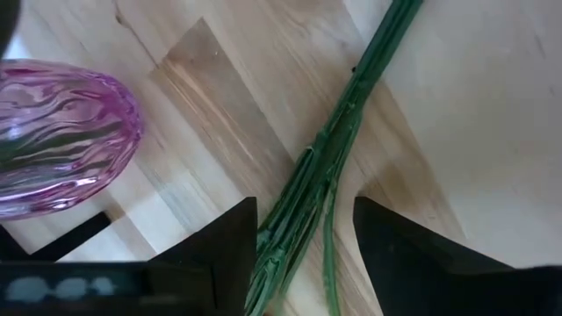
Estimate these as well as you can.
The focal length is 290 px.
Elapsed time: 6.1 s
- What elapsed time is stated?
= 6.1 s
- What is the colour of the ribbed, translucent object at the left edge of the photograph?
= Pinkish purple
- Before grasping the pink vase seen at <61, 132>, what lateral and vertical alignment move is needed (millimeters)? Leave out the unit. Count right and down as positive.
= -85, -32
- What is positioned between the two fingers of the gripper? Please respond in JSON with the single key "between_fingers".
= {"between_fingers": "a bundle of thin green stems"}
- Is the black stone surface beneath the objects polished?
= The surface is not black stone; it is pale with a wood-grain pattern.
